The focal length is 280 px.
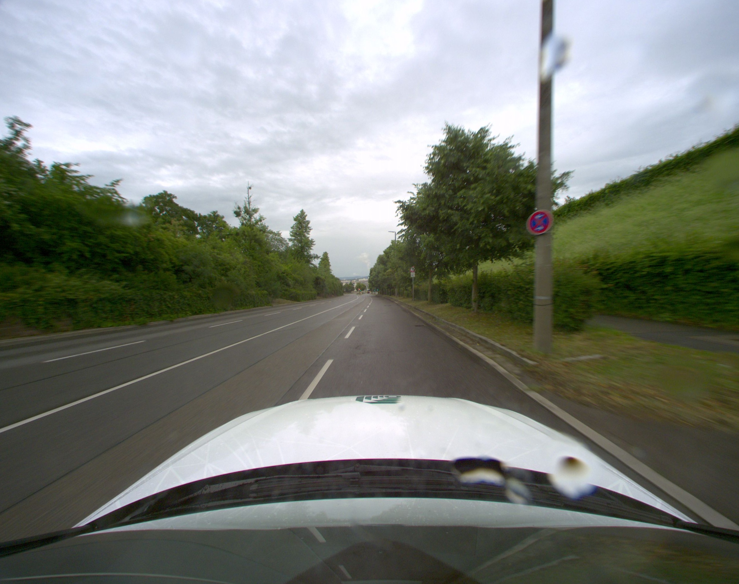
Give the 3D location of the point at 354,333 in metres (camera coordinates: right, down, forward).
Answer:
(-0.73, 1.53, 9.88)

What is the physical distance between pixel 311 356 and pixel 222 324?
8.96 meters

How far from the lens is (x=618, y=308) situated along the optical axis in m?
8.90

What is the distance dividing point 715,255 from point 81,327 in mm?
19534

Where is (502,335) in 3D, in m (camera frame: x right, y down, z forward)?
(3.14, 1.10, 6.80)

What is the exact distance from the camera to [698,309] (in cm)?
659

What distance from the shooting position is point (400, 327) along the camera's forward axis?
1161 cm

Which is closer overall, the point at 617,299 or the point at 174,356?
the point at 174,356

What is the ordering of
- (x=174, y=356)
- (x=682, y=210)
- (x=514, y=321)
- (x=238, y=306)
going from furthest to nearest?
(x=238, y=306)
(x=682, y=210)
(x=514, y=321)
(x=174, y=356)

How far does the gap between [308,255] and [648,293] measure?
51937mm

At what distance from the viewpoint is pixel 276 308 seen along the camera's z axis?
2462cm

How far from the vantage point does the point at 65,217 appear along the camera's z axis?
36.4 feet

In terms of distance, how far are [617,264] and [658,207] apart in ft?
29.9

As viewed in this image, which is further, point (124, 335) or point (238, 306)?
point (238, 306)

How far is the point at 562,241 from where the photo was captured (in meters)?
19.1

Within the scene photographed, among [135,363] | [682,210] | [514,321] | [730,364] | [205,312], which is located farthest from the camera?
[205,312]

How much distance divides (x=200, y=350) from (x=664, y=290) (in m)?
12.6

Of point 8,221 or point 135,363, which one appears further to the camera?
point 8,221

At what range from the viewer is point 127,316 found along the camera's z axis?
40.9 feet

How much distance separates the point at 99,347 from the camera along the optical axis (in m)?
7.84

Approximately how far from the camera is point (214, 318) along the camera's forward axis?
15.9 meters

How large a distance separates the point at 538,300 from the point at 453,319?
146 inches

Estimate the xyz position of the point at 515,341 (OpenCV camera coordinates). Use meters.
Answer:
(3.12, 1.12, 6.11)
